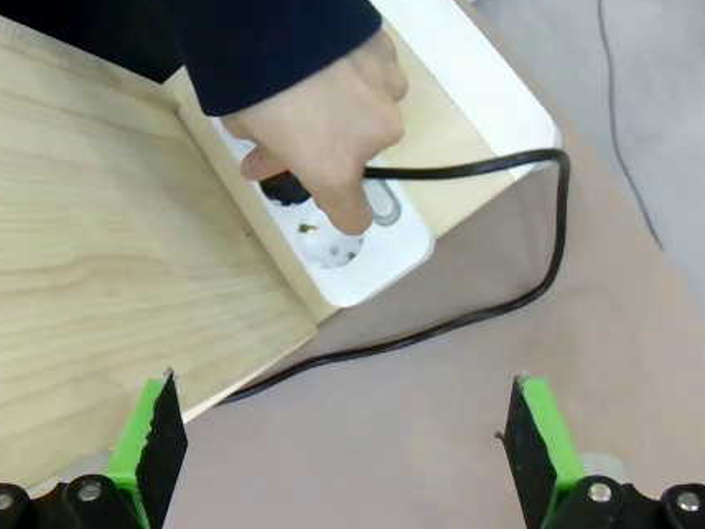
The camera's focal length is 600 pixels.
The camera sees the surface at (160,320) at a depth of 8.7 inches.
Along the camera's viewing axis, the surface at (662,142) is 47.4 inches out.
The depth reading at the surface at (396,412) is 16.4 inches.
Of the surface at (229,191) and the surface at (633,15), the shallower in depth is the surface at (229,191).
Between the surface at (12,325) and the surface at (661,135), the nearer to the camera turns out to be the surface at (12,325).
